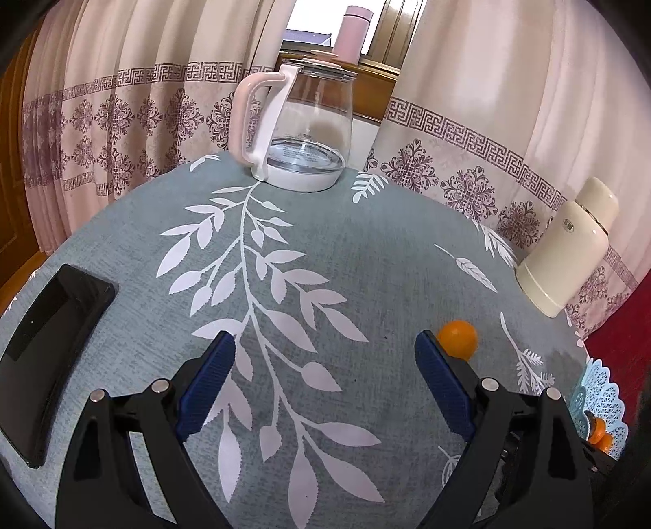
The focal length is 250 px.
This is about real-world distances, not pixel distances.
How far is the point at (443, 285) away from the point at (276, 68)?
549 millimetres
Any idea how far the point at (400, 96) is from the point at (319, 103)?
191 millimetres
At what distance from the camera does the point at (276, 68) appear?
424 millimetres
how far is the point at (233, 263) from the point at (428, 106) in real life
463 millimetres
I want to know how far the point at (400, 96) is from the camera.
370 millimetres
Please report the distance between the lens and the point at (428, 106).
390 millimetres
ok so the point at (376, 103) and the point at (319, 103), which one is further away from the camera in this shot
The point at (376, 103)
Quick one: depth of the point at (443, 285)?
261 millimetres
